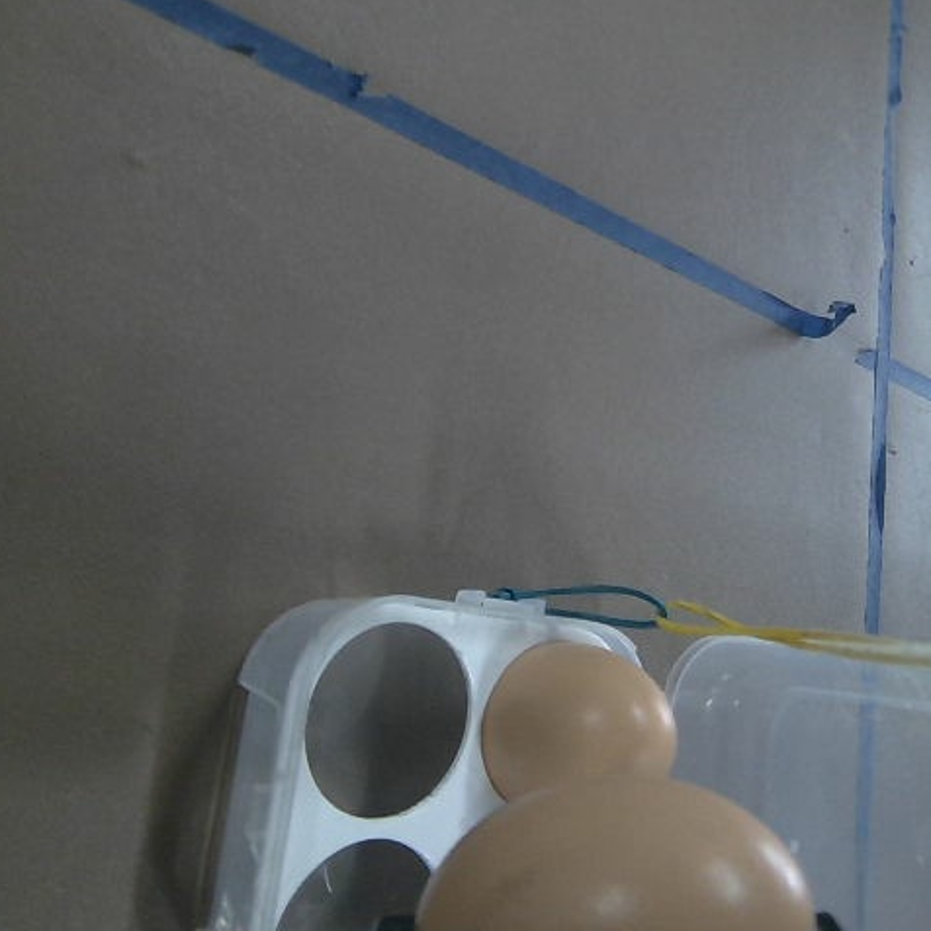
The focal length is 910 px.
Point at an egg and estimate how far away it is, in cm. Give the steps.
Pixel: (572, 710)
Edge pixels: (482, 728), (666, 700)
Size in pixels = √((666 − 482)² + (728 − 700)²) = 186 px
Real size ≈ 4.6 cm
Distance = focal length × real size / size in pixels = 910 × 4.6 / 186 = 22.5 cm
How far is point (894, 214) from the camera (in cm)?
43.0
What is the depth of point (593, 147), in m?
0.30
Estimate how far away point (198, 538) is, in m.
0.21
